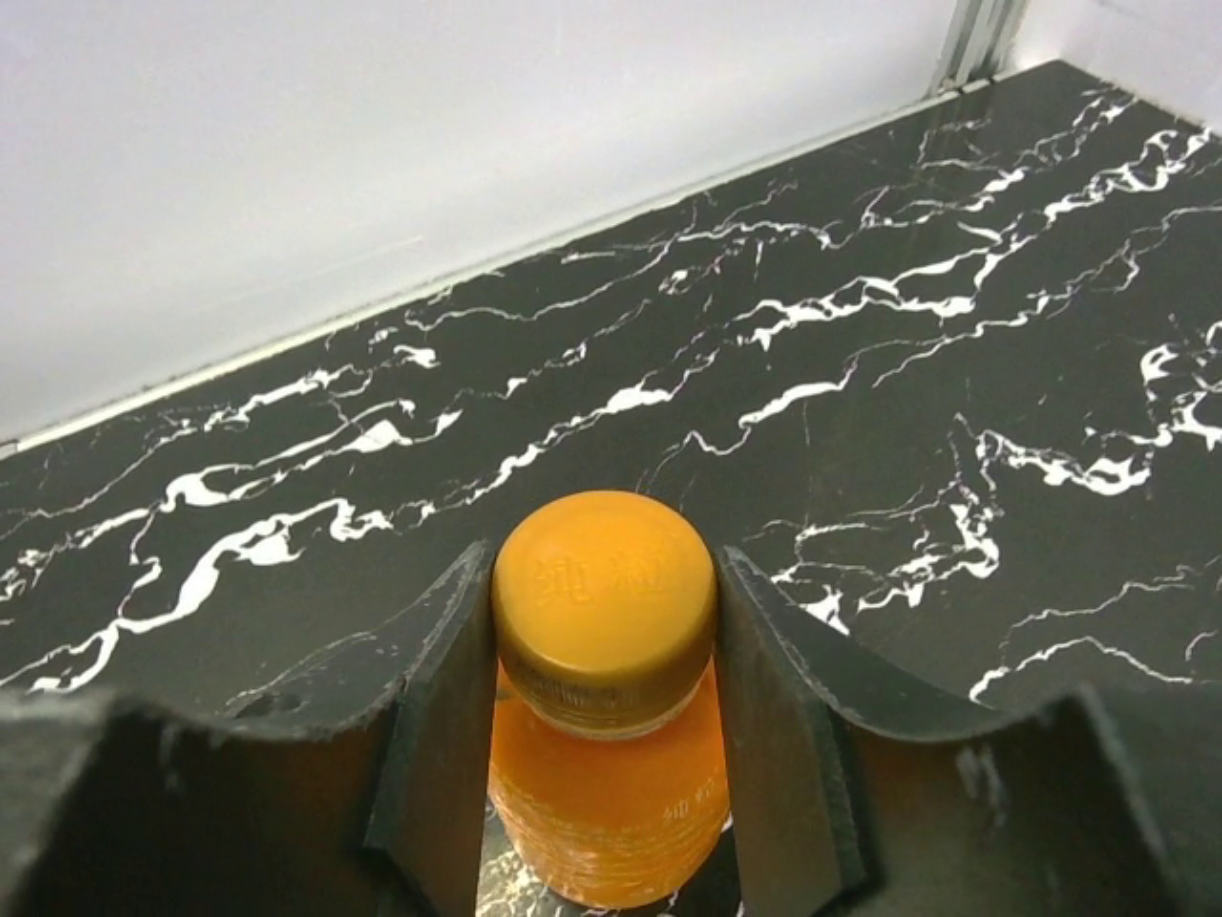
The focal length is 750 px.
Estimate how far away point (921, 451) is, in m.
0.303
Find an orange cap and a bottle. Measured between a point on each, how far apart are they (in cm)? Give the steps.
Orange cap: at (604, 583), depth ≈ 12.5 cm
Bottle: at (608, 791), depth ≈ 13.7 cm
Offset in the image plane ≈ 4.0 cm
Depth offset = 13.7 - 12.5 = 1.2 cm
Total distance = √(offset in the image plane² + depth offset²) = √(4.0² + 1.2²) = 4.2 cm
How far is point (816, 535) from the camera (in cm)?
28.1
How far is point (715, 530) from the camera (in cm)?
28.3
